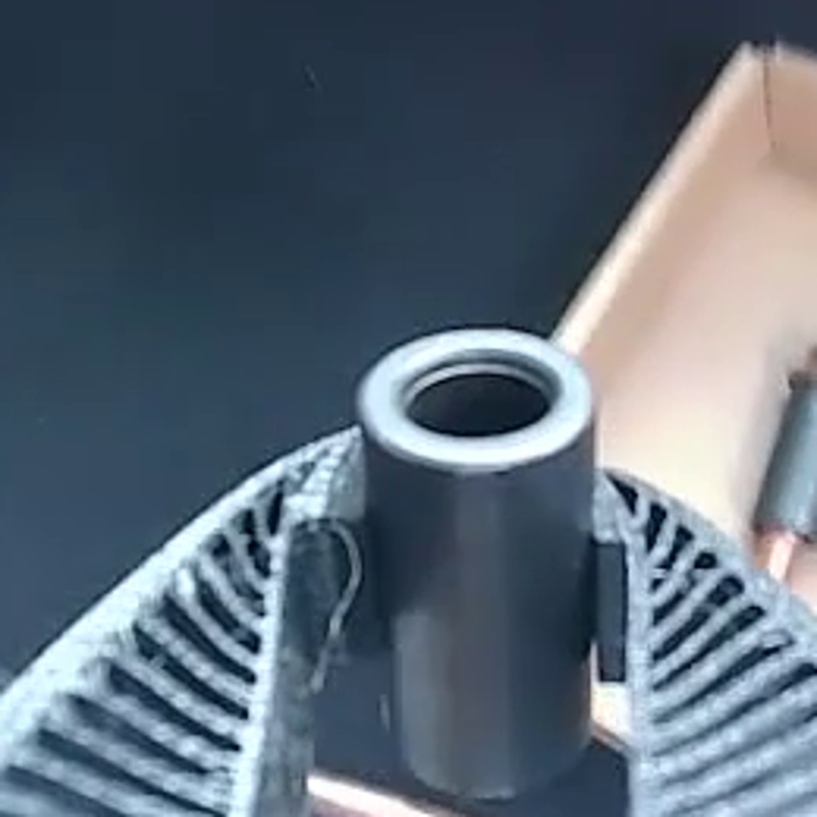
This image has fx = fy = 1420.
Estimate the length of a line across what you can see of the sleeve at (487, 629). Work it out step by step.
True size ≈ 4.4 cm
Endpoints: (487, 331), (487, 802)
Size in pixels = 802 - 331 = 471 px
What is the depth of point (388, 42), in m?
0.397
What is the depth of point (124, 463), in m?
0.356
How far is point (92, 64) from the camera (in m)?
0.406
